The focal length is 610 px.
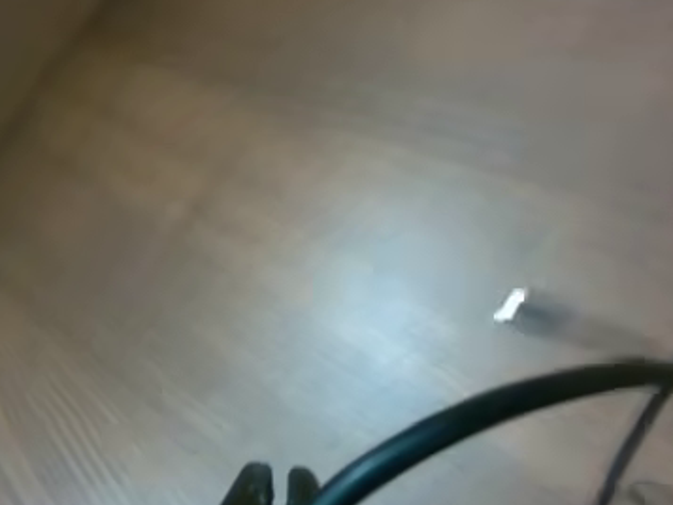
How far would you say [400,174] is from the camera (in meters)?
0.37

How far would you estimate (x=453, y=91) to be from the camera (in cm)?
37.7

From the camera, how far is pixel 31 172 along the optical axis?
0.51 metres

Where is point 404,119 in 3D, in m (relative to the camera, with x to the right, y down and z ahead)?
(0.040, -0.080, 0.382)

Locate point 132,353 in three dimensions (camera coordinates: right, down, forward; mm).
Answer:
(-132, 65, 384)

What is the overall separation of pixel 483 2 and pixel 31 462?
414 mm

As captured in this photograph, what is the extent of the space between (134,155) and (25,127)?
152 mm

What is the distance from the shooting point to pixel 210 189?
1.372ft

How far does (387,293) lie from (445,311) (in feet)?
0.11

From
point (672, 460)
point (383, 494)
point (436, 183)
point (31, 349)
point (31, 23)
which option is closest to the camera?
point (672, 460)

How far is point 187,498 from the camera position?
32.7cm

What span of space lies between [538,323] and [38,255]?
36.5 cm

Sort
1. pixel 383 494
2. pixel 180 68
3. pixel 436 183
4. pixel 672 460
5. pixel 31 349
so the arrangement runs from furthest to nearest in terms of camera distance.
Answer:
pixel 180 68, pixel 31 349, pixel 436 183, pixel 383 494, pixel 672 460

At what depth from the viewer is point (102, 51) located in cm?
53.9

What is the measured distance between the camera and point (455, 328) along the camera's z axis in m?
0.32

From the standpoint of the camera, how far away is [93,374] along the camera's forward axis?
15.34 inches

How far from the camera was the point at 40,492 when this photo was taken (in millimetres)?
366

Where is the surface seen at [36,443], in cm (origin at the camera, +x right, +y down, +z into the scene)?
(-19.8, 12.7, 38.2)

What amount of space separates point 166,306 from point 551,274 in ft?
0.76

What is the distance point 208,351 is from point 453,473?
0.523 ft

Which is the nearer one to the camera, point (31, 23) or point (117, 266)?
point (117, 266)

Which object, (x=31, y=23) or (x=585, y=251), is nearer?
(x=585, y=251)
